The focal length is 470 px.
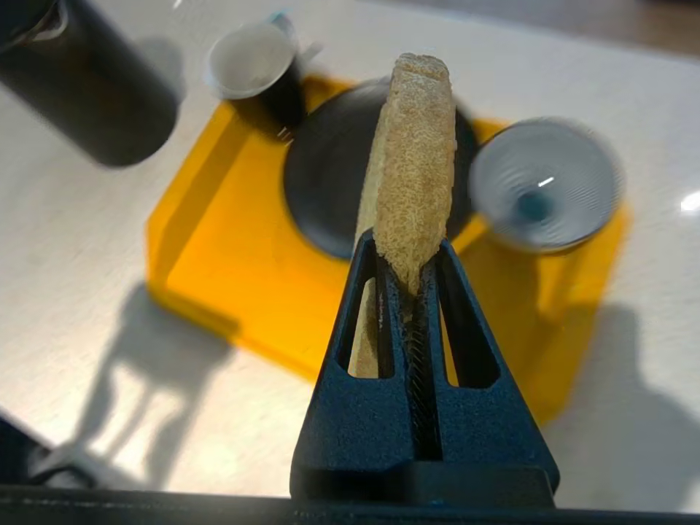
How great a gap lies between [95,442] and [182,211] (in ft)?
0.792

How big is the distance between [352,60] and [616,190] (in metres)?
0.315

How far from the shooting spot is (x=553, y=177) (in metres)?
0.412

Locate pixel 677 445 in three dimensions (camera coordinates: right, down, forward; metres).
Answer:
(0.249, 0.140, 0.350)

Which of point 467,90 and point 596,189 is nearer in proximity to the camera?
point 596,189

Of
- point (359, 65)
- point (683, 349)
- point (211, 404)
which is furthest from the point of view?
point (359, 65)

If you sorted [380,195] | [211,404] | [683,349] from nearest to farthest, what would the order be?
[380,195] < [683,349] < [211,404]

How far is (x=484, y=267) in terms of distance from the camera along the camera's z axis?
42.4 cm

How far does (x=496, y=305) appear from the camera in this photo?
0.411m

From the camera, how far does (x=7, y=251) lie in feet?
1.814

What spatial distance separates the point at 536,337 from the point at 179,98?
482 millimetres

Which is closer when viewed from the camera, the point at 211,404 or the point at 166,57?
the point at 211,404

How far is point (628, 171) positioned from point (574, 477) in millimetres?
268

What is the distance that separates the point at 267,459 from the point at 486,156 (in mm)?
327

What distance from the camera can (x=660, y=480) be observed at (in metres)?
0.345

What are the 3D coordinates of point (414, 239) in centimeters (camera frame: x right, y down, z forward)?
(1.6, -0.6, 11.4)

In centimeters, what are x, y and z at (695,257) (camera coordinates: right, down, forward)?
(29.1, -0.5, 38.8)

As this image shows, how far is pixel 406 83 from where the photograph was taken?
123mm

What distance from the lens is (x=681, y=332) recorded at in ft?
1.223

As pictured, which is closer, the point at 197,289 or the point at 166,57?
the point at 197,289

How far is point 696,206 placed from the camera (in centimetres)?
39.9

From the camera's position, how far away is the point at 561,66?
467mm

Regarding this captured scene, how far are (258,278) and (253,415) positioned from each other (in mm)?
131
